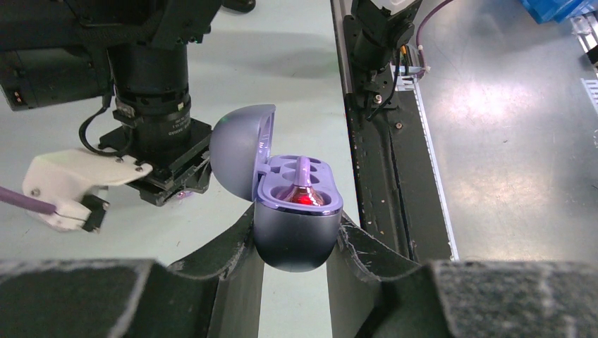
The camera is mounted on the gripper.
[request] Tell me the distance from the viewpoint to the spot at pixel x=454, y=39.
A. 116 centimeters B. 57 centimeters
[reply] B
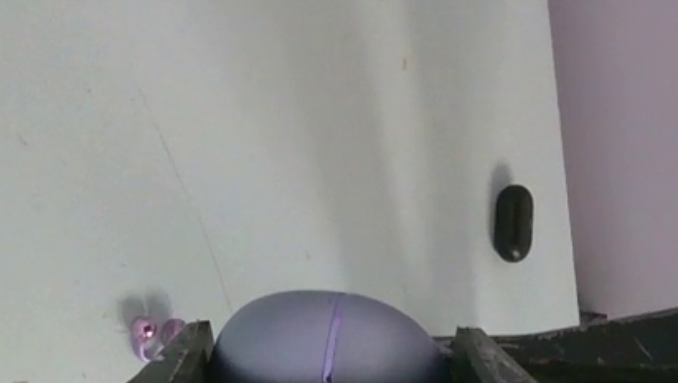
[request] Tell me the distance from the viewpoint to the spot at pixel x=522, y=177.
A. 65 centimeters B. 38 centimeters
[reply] A
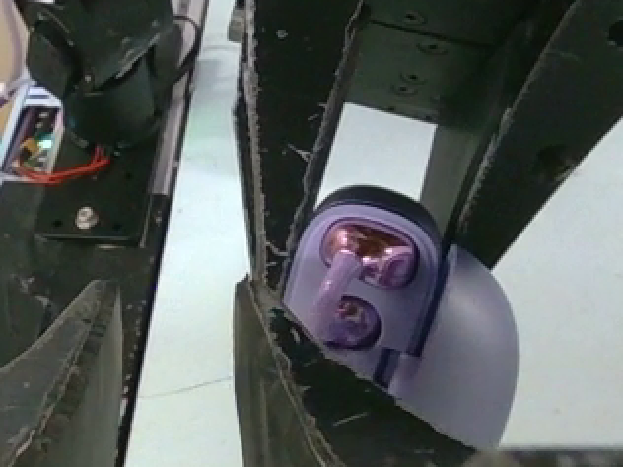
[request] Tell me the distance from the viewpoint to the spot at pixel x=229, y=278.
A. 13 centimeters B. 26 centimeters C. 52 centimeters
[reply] C
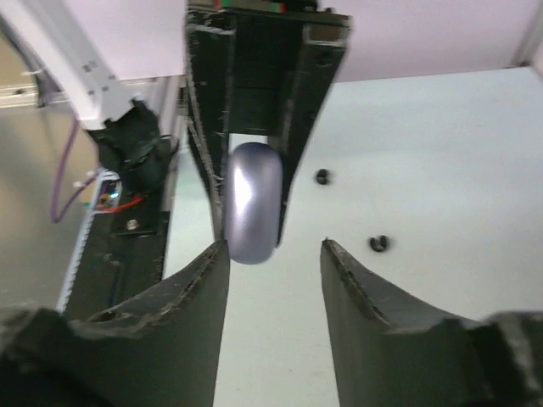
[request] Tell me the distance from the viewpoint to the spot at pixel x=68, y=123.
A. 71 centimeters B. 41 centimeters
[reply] A
